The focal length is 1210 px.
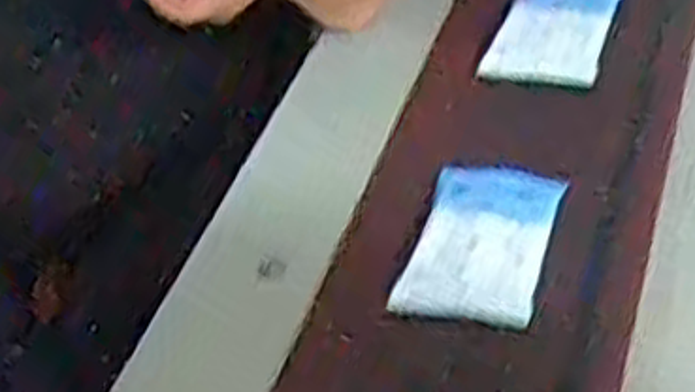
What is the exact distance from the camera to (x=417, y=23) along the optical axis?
42.37 inches

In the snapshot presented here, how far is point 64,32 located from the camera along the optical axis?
99.5 cm

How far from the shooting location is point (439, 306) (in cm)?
74.5

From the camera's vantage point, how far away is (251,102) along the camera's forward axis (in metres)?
1.024

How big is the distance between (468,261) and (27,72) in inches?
17.52

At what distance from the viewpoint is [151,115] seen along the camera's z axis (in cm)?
102.7

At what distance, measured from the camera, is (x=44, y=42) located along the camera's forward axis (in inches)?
39.33

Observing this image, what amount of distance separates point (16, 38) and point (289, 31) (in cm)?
21.9

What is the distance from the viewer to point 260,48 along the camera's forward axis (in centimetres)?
100.2

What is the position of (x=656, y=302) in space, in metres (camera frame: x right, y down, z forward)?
(0.188, 0.065, 0.726)

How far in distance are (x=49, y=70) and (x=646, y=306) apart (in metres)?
0.535

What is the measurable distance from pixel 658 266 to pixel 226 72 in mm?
430

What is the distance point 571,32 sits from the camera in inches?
36.53

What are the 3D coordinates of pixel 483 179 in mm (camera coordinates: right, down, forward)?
(93, -11, 826)

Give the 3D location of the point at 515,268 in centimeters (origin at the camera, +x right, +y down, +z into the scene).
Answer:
(10.3, 4.4, 73.8)

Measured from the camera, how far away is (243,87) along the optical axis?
1.017 metres

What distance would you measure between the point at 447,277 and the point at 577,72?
0.776 feet

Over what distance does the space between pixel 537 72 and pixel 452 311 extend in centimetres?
24.8
